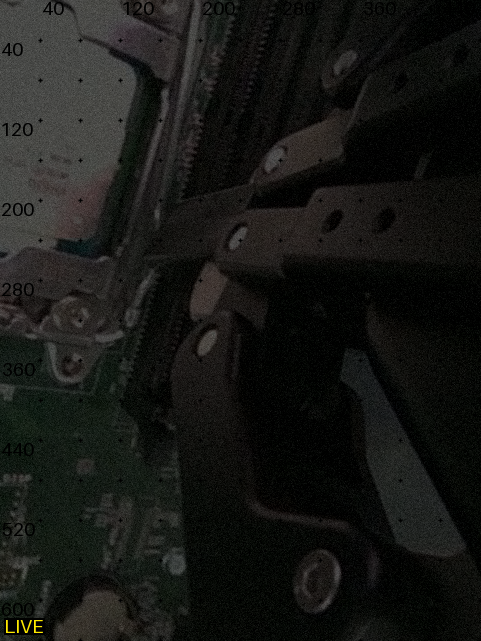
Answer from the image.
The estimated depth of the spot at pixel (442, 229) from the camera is 3 inches.
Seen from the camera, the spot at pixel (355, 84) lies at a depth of 5 inches.
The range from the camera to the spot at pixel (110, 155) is 6 inches.
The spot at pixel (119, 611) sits 7 inches from the camera.
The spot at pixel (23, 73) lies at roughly 5 inches from the camera.
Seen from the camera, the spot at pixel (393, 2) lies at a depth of 5 inches.
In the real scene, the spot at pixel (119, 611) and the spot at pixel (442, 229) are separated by 6 inches, point to point.
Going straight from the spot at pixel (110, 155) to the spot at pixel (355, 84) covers 2 inches.
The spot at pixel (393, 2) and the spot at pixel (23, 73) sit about 3 inches from each other.
